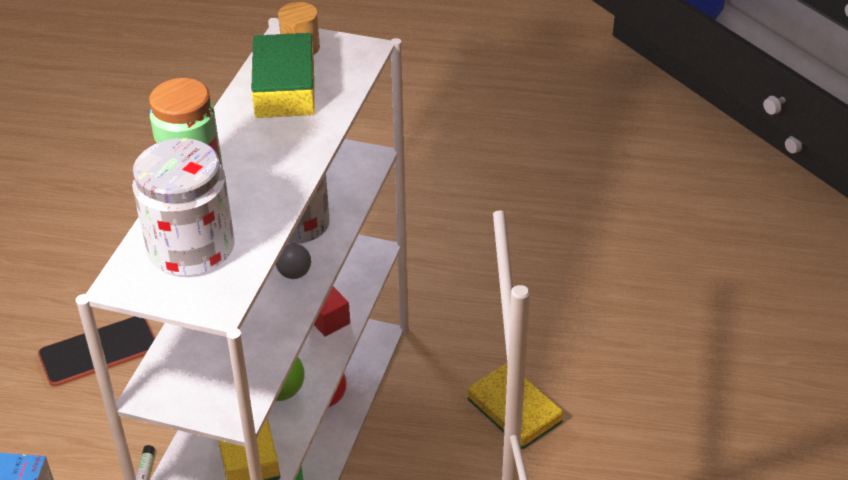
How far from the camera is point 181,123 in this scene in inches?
49.08

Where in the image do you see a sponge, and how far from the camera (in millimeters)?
(283, 75), 1430 millimeters

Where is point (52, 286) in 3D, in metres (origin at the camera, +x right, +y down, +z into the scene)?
(-0.542, 0.068, 1.950)

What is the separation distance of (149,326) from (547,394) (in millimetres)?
566

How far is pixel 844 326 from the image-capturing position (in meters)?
1.875

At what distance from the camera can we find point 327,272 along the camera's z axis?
58.93 inches

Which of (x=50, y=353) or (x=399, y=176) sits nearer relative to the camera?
(x=399, y=176)

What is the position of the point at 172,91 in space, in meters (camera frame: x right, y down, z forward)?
(-0.238, -0.140, 1.262)

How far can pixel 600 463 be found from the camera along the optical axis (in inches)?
67.17

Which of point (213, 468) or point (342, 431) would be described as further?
point (342, 431)

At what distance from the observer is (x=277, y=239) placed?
130.2 centimetres

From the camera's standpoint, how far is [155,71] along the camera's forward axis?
2.335m

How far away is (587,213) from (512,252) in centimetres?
14.7

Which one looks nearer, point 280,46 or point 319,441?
point 280,46

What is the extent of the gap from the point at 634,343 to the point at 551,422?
200 mm

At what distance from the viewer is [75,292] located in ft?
6.365

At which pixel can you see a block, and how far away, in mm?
[333,313], 1627 mm

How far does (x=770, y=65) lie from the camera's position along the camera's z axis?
1974 mm

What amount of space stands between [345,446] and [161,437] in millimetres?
243
